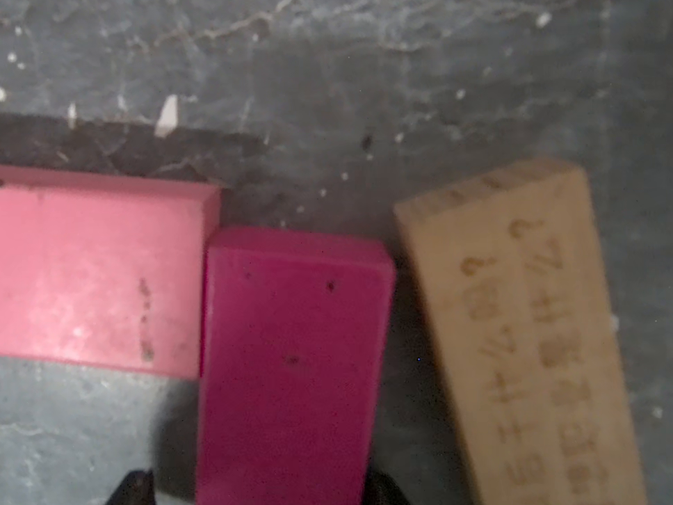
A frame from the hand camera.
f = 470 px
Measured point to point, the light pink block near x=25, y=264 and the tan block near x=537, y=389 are 83 mm apart.
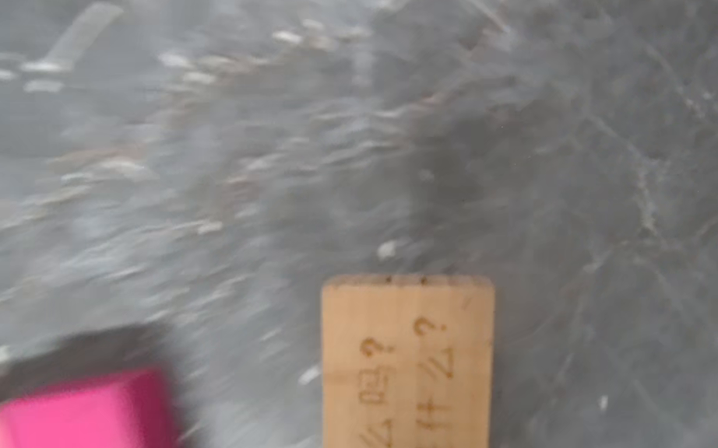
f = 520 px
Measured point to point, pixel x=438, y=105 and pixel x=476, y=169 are 14 mm apart.
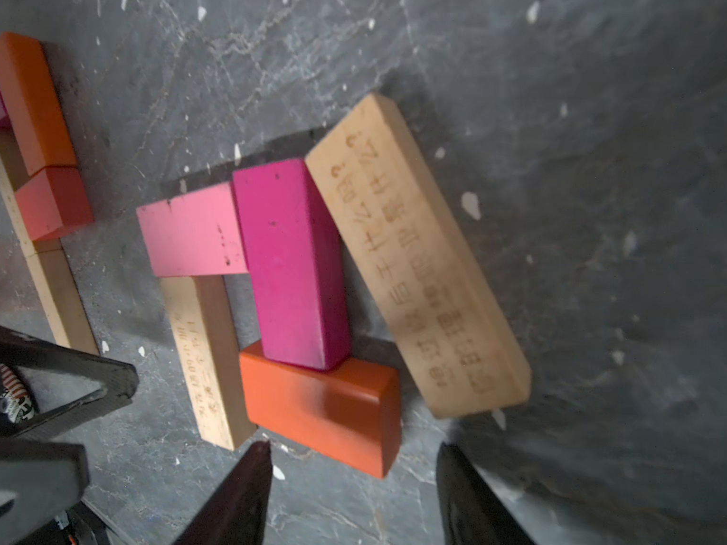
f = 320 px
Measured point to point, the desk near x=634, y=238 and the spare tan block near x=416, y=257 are 45 mm apart.
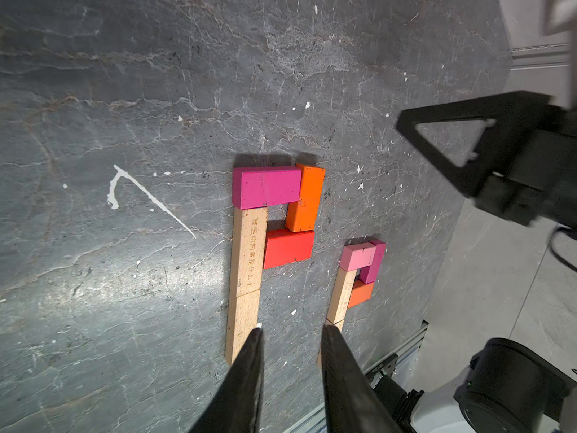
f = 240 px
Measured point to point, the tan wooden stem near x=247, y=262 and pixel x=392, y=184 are 257 mm apart.
